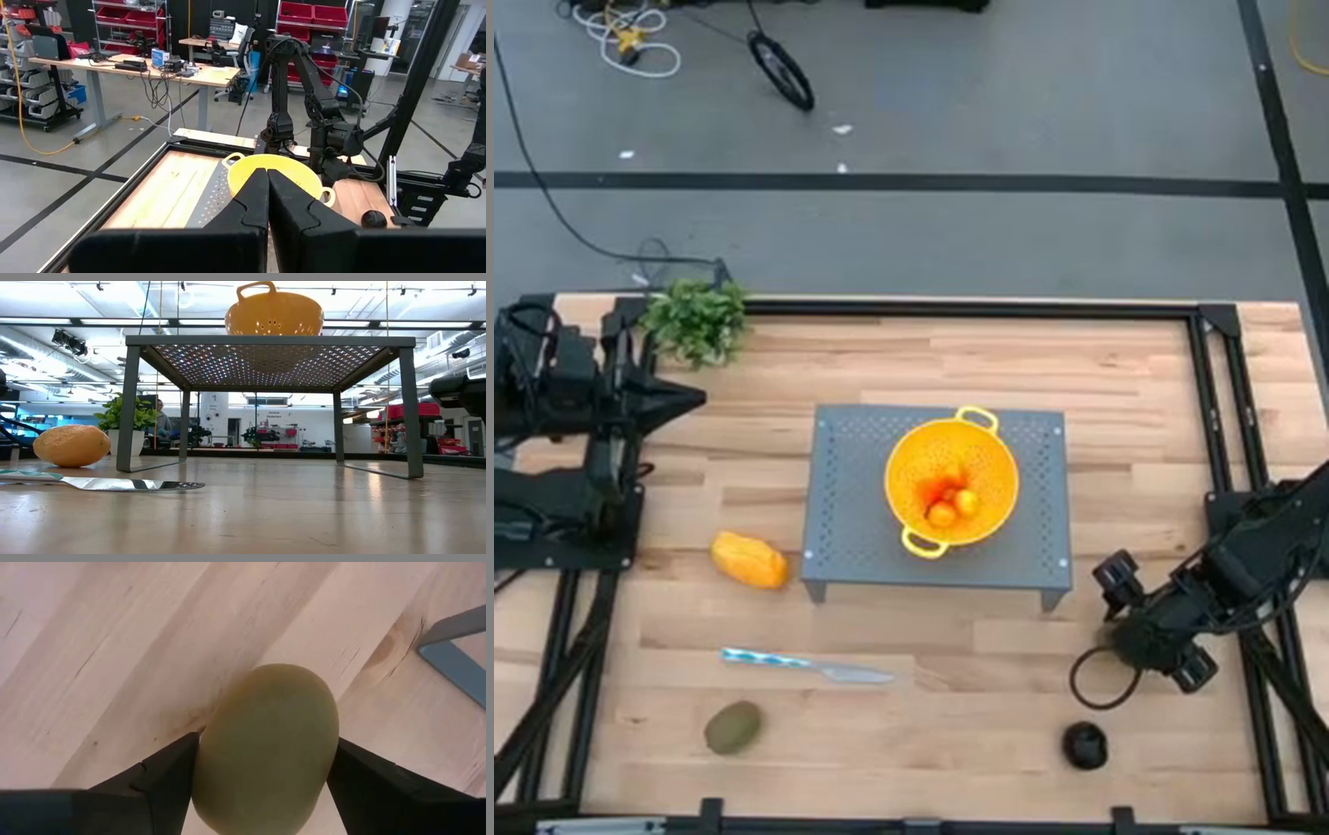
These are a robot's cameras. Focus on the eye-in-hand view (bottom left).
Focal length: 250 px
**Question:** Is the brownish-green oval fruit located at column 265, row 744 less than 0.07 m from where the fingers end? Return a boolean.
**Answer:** true

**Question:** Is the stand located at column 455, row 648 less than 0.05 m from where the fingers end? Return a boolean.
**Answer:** false

